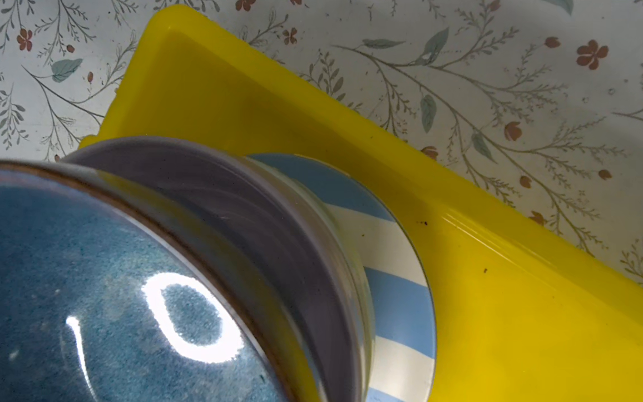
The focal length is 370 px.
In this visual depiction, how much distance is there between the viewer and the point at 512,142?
0.791 feet

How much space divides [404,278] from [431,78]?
0.13m

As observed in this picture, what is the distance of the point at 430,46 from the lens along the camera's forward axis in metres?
0.26

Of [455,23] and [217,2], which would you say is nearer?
[455,23]

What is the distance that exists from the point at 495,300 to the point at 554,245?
0.325 feet

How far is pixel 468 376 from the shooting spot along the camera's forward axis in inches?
9.30

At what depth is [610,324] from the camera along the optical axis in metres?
0.22

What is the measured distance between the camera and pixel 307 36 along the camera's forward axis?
0.905 feet

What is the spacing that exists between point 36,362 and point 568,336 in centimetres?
26.8

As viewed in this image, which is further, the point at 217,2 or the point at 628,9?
the point at 217,2

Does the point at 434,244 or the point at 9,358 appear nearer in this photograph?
the point at 9,358

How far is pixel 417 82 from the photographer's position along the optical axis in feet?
0.84

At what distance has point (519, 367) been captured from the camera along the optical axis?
0.753 ft

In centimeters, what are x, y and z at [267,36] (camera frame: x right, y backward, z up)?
(-3.9, -28.3, 11.3)

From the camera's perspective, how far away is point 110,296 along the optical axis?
13.2 centimetres

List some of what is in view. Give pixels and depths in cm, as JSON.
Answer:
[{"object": "striped plate", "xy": [392, 301], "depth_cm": 21.0}]

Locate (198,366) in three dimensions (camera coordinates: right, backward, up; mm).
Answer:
(-45, -135, -57)
